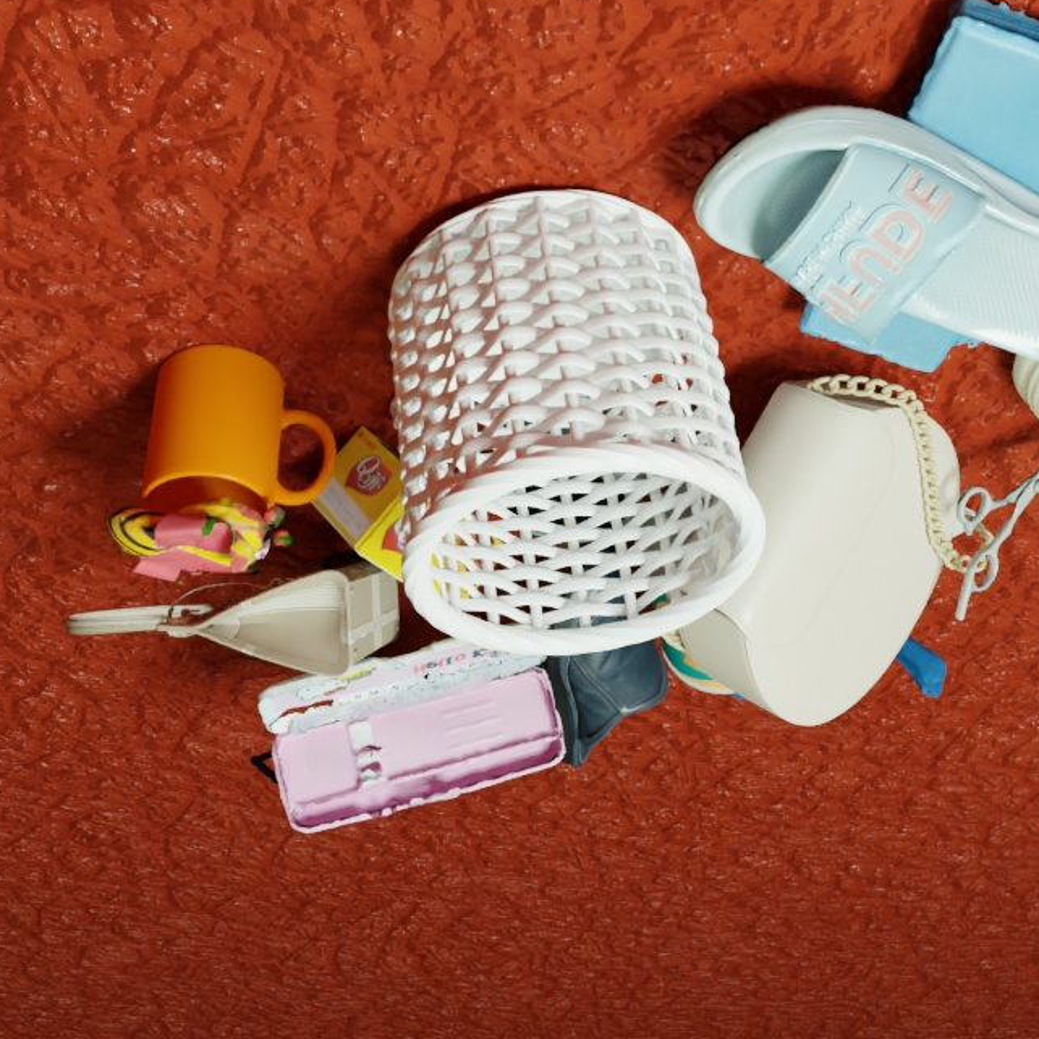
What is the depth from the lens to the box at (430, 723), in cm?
101.6
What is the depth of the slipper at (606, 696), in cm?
112.4
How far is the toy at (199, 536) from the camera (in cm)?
86.7
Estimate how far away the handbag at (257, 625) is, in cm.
95.2
